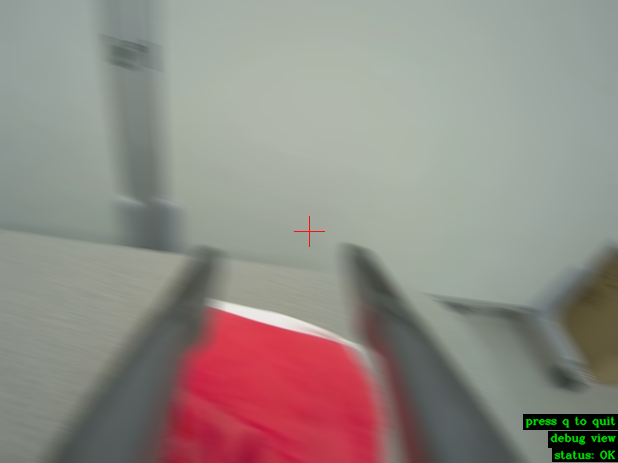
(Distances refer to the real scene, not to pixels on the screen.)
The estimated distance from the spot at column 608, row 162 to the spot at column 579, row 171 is 35 millimetres.
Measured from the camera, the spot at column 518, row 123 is 473 millimetres away.
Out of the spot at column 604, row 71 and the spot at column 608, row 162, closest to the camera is the spot at column 604, row 71.
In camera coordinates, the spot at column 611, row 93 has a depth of 438 millimetres.
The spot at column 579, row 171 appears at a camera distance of 525 millimetres.
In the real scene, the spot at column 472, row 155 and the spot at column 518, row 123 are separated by 69 millimetres, point to point.
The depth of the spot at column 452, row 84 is 446 millimetres.
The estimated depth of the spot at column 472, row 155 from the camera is 515 millimetres.
